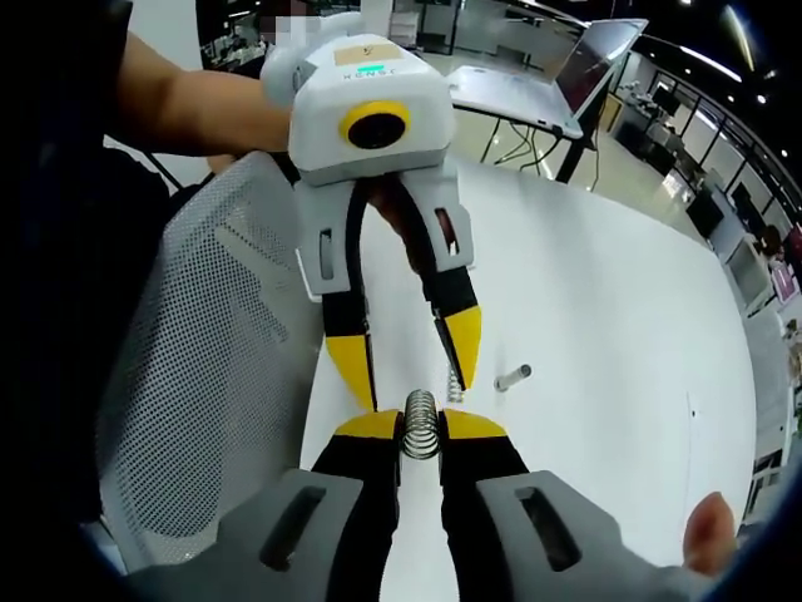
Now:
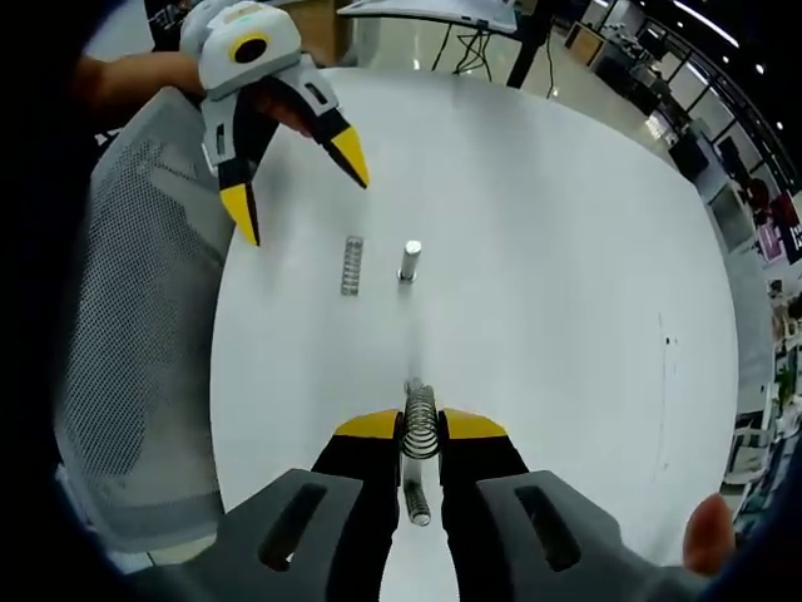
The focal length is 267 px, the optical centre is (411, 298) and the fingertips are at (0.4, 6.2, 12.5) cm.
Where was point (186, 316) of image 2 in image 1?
[272, 404]
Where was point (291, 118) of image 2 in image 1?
[398, 230]
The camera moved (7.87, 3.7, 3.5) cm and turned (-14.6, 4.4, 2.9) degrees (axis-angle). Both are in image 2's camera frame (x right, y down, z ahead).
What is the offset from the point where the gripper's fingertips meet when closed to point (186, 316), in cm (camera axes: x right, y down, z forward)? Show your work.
In image 1: (272, 404)
Lens distortion: too large to triangulate
Depth ≈ 20.1 cm
Right of the camera ≈ -23.2 cm
Down from the camera ≈ 1.9 cm
From the fingertips = (right, down, depth) − fingertips = (-23.2, 1.9, 20.1) − (0.4, 6.2, 12.5) = (-23.6, -4.3, 7.6) cm
Would closing now pinch that exact spot? no
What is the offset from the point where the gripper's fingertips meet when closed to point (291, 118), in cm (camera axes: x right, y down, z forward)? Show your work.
In image 1: (398, 230)
Lens distortion: too large to triangulate
Depth ≈ 17.2 cm
Right of the camera ≈ -10.2 cm
Down from the camera ≈ -15.3 cm
From the fingertips = (right, down, depth) − fingertips = (-10.2, -15.3, 17.2) − (0.4, 6.2, 12.5) = (-10.6, -21.5, 4.7) cm
Would closing now pinch that exact spot? no
